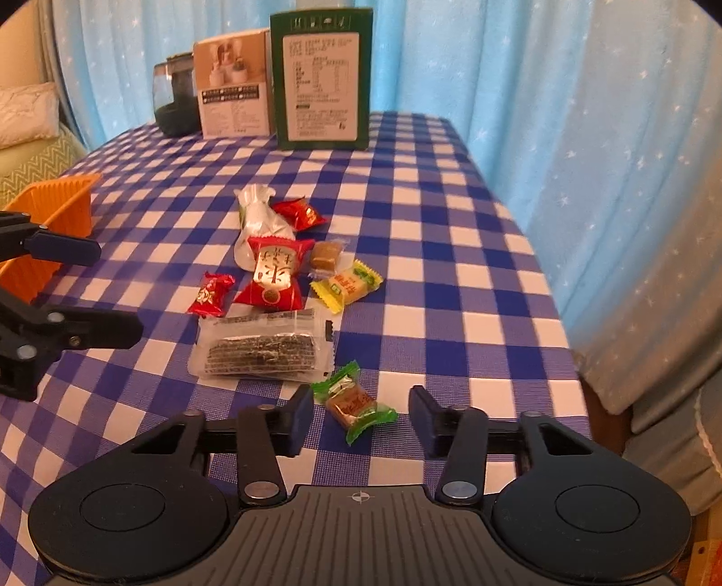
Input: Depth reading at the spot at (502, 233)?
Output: 0.303 metres
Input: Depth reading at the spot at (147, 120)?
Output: 0.834 metres
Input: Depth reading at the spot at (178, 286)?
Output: 0.246 metres
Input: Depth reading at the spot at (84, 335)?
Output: 0.103 metres
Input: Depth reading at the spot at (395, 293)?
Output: 0.245 metres
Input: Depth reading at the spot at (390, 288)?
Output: 0.249 metres
